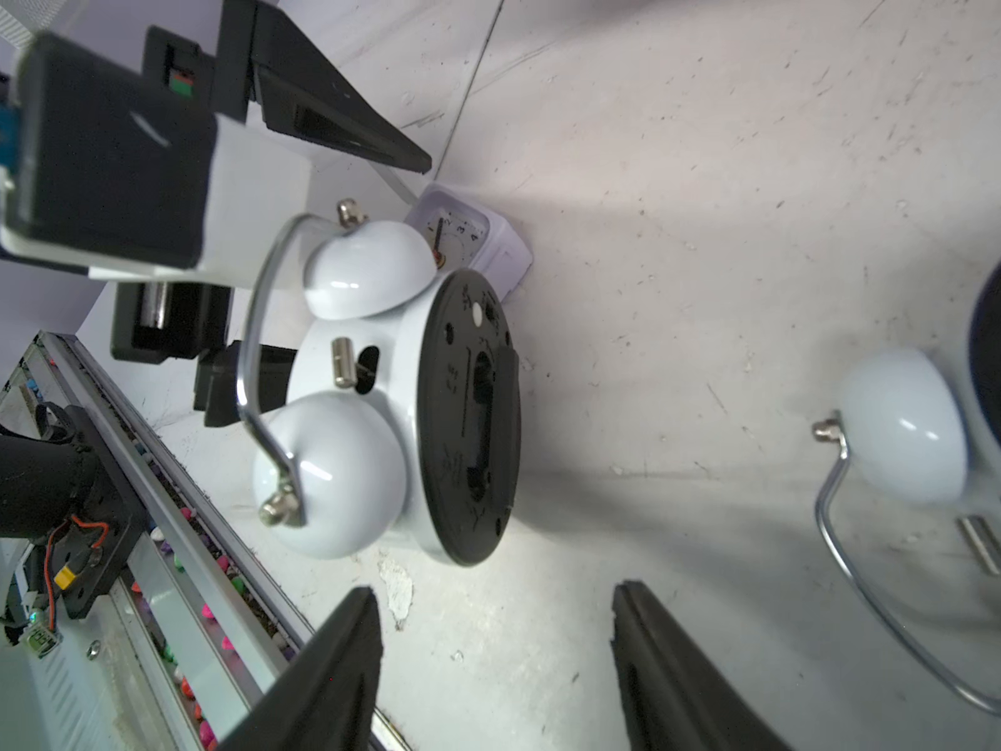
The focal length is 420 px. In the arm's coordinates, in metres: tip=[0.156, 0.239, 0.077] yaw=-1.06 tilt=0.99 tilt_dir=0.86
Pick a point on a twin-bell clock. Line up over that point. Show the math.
Twin-bell clock: pixel (419, 402)
Going straight down, the gripper lands at: (581, 598)
Error right in the picture ≈ -0.010 m
Error up in the picture ≈ 0.040 m
Picture right, in the arm's axes = (cos(yaw), sin(yaw)) = (cos(-1.06), sin(-1.06)) = (0.489, -0.872)
Picture up, in the arm's axes = (-sin(yaw), cos(yaw)) = (0.872, 0.489)
Move = error right × picture right + error up × picture up = -0.010 × (0.489, -0.872) + 0.040 × (0.872, 0.489) = (0.030, 0.028) m
New position = tip + move = (0.156, 0.239) + (0.030, 0.028) = (0.186, 0.267) m
Length of the move = √(0.030² + 0.028²) = 0.041 m
Lined up before the move (within 0.02 m)? 0.041 ≥ 0.02, so no
